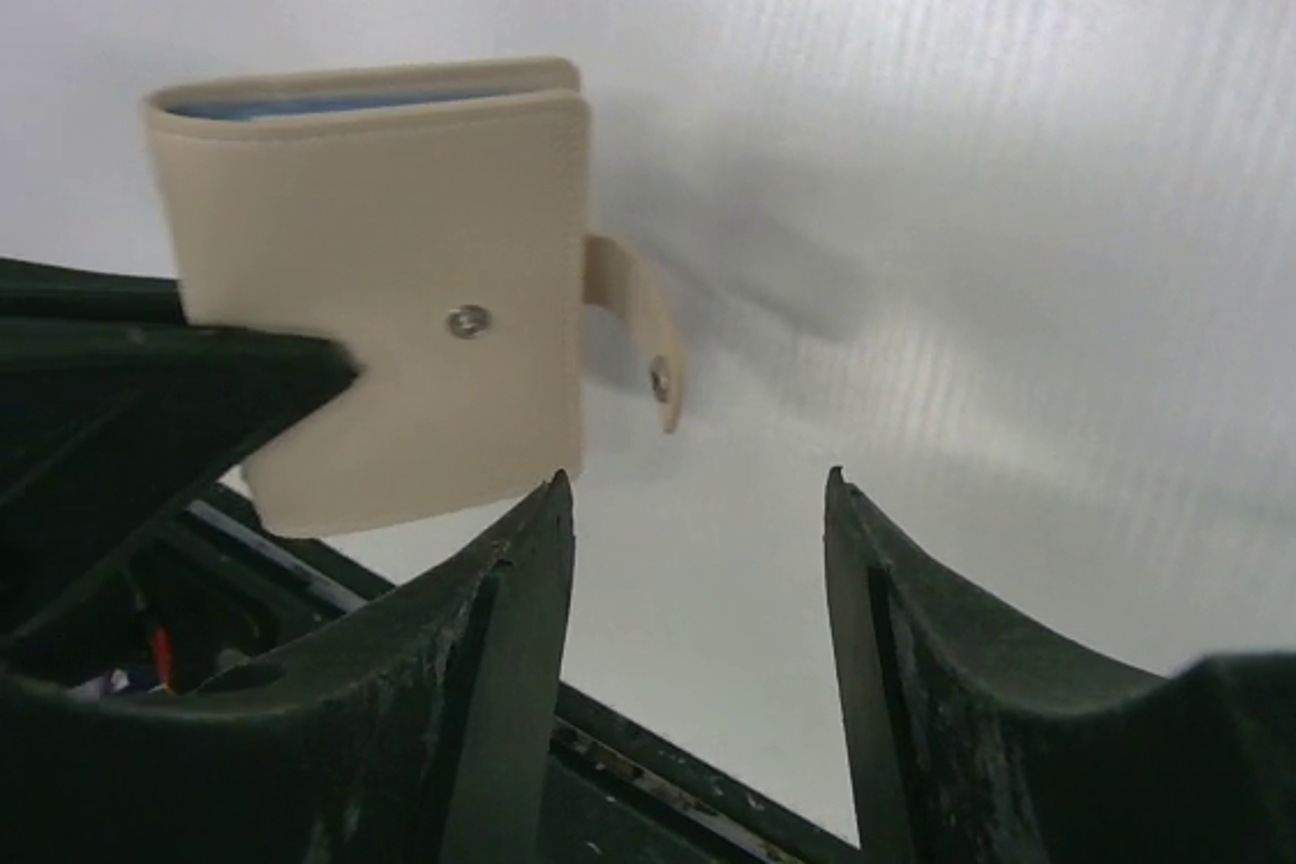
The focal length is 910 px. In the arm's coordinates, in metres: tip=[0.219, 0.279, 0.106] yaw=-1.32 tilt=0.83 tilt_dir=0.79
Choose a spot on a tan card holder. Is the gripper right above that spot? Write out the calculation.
Tan card holder: pixel (391, 213)
Where the gripper would land: (891, 402)
Gap right in the image ≈ -0.065 m
Gap up in the image ≈ 0.048 m
Image right, in the arm's axes = (cos(yaw), sin(yaw)) = (cos(-1.32), sin(-1.32)) = (0.248, -0.969)
Image up, in the arm's axes = (-sin(yaw), cos(yaw)) = (0.969, 0.248)
Move = gap right * image right + gap up * image up = -0.065 * (0.248, -0.969) + 0.048 * (0.969, 0.248) = (0.030, 0.075) m
Goal = tip + move = (0.219, 0.279) + (0.030, 0.075) = (0.249, 0.354) m
Length of the move = sqrt(0.030^2 + 0.075^2) = 0.081 m
Lined up (within 0.02 m)? 0.081 >= 0.02, so no
